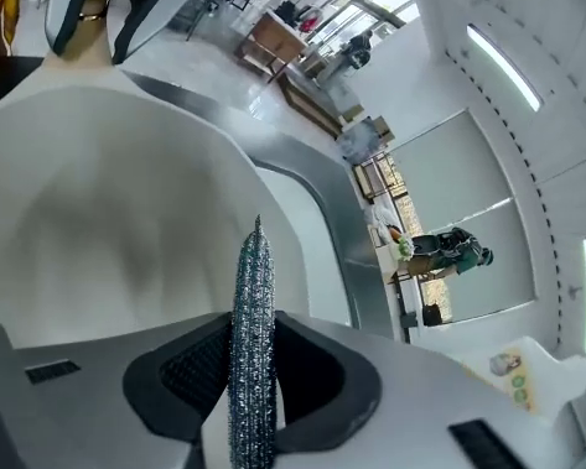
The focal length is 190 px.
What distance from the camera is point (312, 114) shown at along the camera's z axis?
9.080 ft

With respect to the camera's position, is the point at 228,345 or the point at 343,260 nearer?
the point at 228,345

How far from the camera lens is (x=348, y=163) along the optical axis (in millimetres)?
3416

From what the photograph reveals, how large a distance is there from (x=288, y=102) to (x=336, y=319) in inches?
118.87

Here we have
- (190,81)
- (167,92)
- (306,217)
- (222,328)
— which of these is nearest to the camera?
(222,328)

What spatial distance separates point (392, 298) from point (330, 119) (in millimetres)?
3304

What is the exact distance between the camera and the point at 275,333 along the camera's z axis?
0.312ft

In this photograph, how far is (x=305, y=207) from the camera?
0.939 feet

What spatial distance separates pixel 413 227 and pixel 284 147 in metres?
3.623

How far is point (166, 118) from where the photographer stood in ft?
0.337

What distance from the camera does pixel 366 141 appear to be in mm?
3083

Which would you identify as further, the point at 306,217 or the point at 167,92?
the point at 306,217

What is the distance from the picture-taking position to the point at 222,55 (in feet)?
5.524

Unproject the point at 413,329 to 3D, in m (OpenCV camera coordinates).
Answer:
(2.207, 1.715, 3.043)

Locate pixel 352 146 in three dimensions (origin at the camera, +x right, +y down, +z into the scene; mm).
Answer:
(1136, -1585, 3236)

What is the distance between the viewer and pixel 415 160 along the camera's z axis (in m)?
3.003

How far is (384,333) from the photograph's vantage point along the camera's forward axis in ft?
1.202

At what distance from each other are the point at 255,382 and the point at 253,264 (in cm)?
6.1

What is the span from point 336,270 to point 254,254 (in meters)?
0.221

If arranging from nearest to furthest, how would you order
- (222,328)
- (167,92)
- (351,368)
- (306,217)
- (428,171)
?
(351,368) → (222,328) → (167,92) → (306,217) → (428,171)

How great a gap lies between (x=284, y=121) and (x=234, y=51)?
132.9 cm

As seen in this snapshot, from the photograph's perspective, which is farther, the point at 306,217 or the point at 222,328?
the point at 306,217

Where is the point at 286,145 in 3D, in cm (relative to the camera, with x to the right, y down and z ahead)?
(-0.6, -14.0, 27.7)
